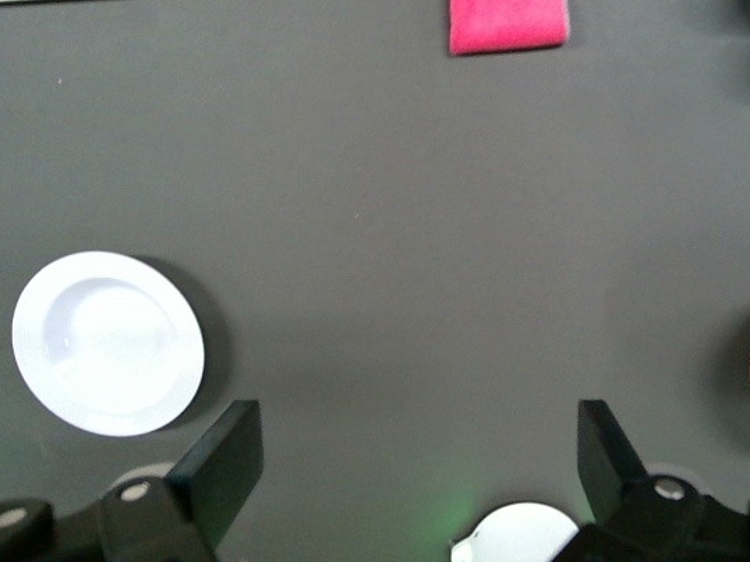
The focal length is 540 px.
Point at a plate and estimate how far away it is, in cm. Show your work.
Location: (109, 340)
Edge pixels: (11, 343), (202, 343)
Size in the image = 202 − 11 = 191 px
True size ≈ 22.6 cm
Distance from the camera = focal length × true size ÷ size in the image = 540 × 22.6 ÷ 191 = 63.9 cm
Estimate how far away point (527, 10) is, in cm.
53.3
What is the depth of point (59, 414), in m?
0.624
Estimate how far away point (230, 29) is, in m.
0.565
